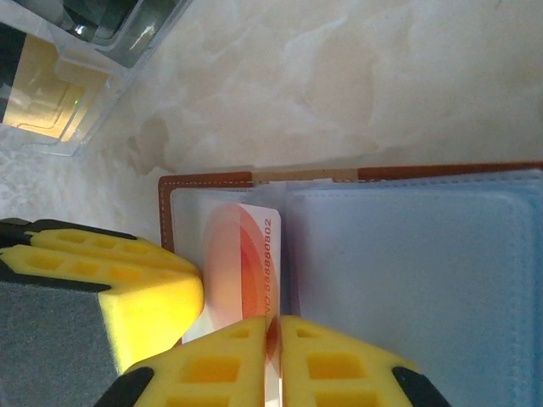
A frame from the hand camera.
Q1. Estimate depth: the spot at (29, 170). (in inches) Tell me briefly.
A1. The range from the camera to the spot at (29, 170) is 12.5 inches.

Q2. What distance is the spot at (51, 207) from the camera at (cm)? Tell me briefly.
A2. From where the picture was taken, the spot at (51, 207) is about 28.5 centimetres away.

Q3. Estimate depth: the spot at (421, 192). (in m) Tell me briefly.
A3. The z-distance from the camera to the spot at (421, 192) is 0.072 metres.

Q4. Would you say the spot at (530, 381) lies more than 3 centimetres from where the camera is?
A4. yep

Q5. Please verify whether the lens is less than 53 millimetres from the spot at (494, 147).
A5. nope

